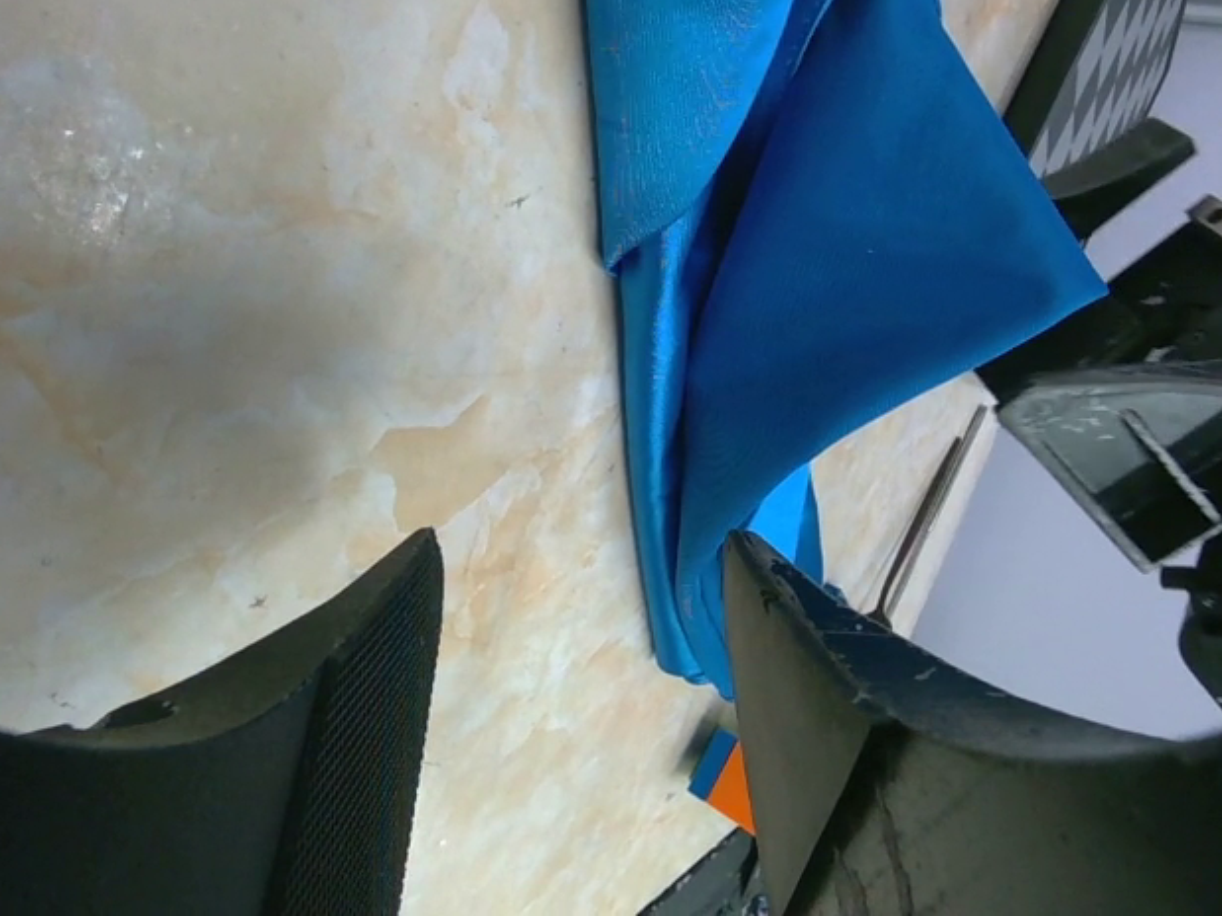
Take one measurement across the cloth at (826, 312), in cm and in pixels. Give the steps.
Actual size ≈ 10.6 cm
Edges: (623, 336), (1101, 280)
Apparent size = √((1101 − 623)² + (336 − 280)²) = 481 px
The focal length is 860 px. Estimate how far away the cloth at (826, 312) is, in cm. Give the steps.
Distance = focal length × actual size / apparent size = 860 × 10.6 / 481 = 19.0 cm
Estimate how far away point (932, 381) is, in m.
0.20
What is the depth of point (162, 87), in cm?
10.8
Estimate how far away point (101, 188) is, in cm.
10.6
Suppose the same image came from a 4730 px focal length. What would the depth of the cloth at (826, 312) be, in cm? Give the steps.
Distance = focal length × actual size / apparent size = 4730 × 10.6 / 481 = 104.2 cm
